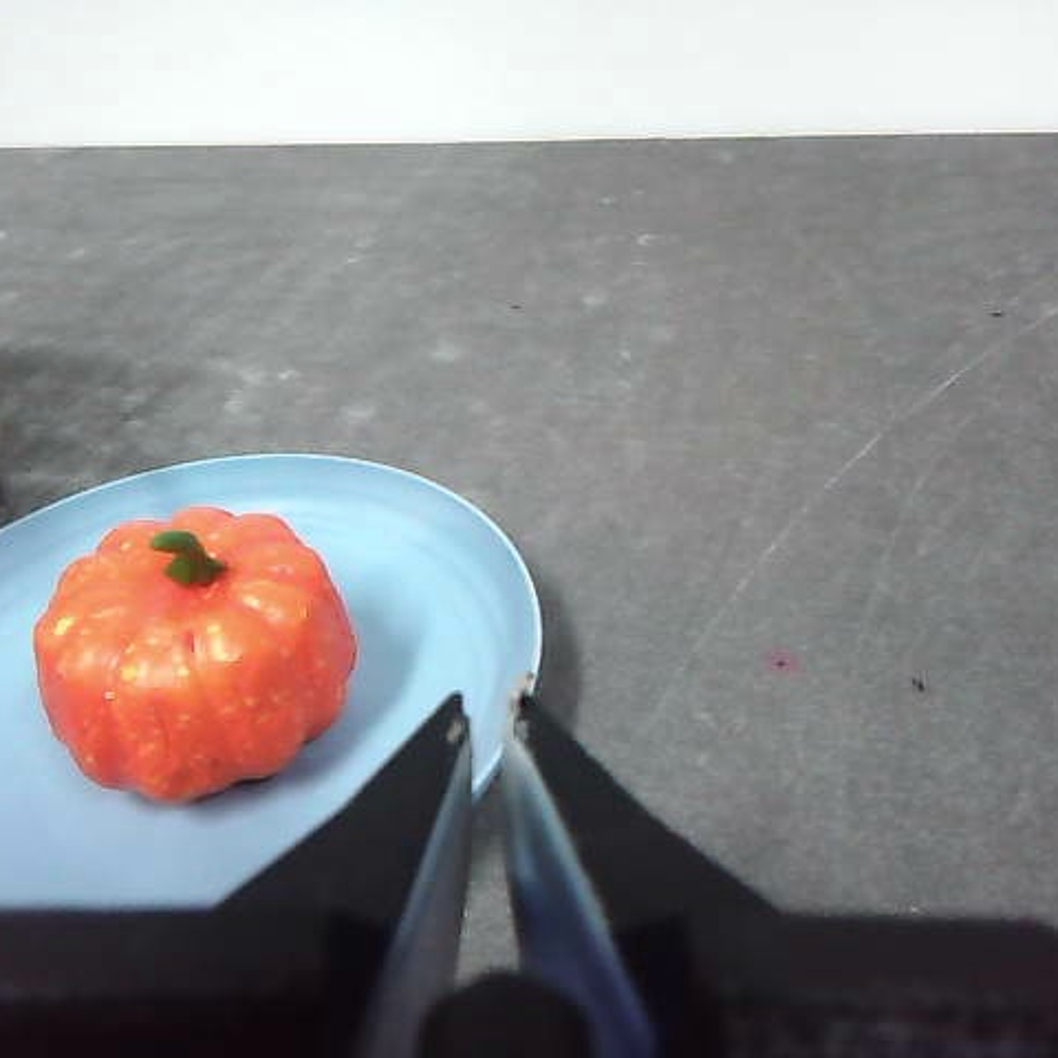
Q: Tell me the distance between the camera and the pumpkin at 199,653. Use centimeters.
A: 23.5
Q: Looking at the picture, what's the actual width of the pumpkin at 199,653, in centimeters?
A: 7.7
